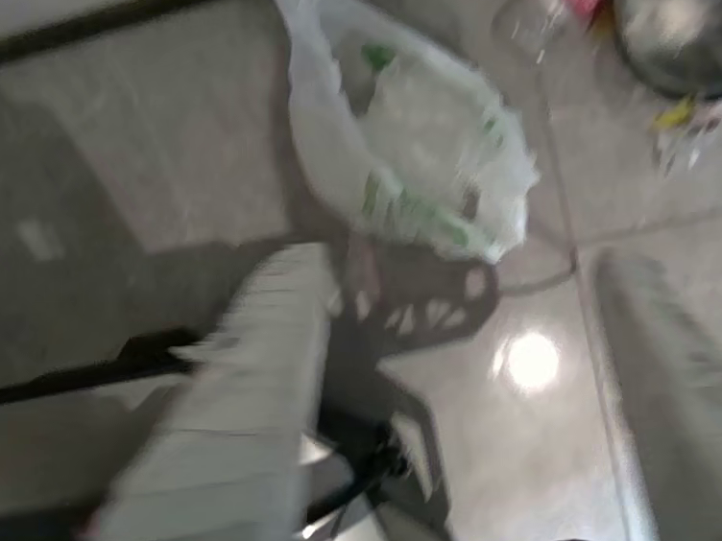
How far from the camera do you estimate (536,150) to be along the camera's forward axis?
69.6 centimetres

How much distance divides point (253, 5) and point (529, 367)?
0.52m

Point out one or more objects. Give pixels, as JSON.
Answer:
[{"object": "trash bag", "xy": [407, 145]}]

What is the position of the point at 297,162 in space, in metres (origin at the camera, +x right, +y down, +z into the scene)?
(-0.073, -0.124, 0.737)

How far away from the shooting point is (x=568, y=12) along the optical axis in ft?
2.21

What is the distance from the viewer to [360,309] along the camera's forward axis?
0.74 meters

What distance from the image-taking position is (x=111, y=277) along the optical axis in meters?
0.79

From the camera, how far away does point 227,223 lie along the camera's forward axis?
75.7 centimetres

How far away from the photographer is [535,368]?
71.9 centimetres

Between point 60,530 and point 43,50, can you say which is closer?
point 60,530

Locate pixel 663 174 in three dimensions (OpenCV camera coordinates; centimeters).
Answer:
(33.8, -10.8, 67.5)

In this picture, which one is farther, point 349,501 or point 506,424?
point 506,424

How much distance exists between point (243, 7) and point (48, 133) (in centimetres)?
28.0

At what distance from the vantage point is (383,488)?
1.800 feet

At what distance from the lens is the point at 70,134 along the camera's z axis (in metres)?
0.78

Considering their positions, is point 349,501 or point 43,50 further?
point 43,50

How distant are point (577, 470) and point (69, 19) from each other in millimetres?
782

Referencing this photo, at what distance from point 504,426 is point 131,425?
423 mm
